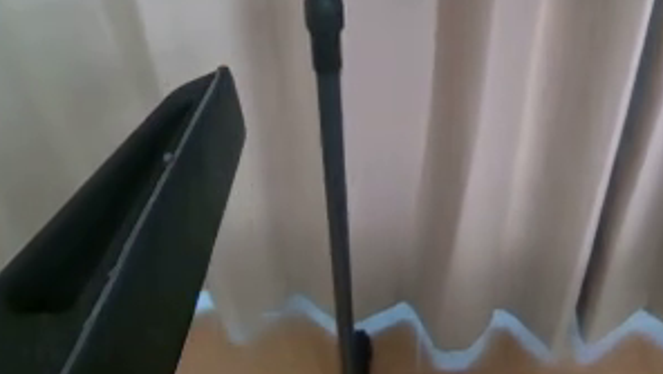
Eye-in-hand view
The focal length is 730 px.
The camera's distance to the surface at x=585, y=368 comes out to 1.31 metres.
From the lens, the surface at x=283, y=332 is about 1.44 metres away.
The scene depth at the surface at x=570, y=178 is 1.04 metres.
The camera's distance to the surface at x=399, y=207 comes out to 1.16 metres.
Looking through the camera, the surface at x=489, y=330 is about 1.38 metres away.
The surface at x=576, y=294 and the surface at x=489, y=330 are 0.22 metres apart.
The actual distance between the surface at x=283, y=332 and the surface at x=399, y=207 is close to 0.41 metres.
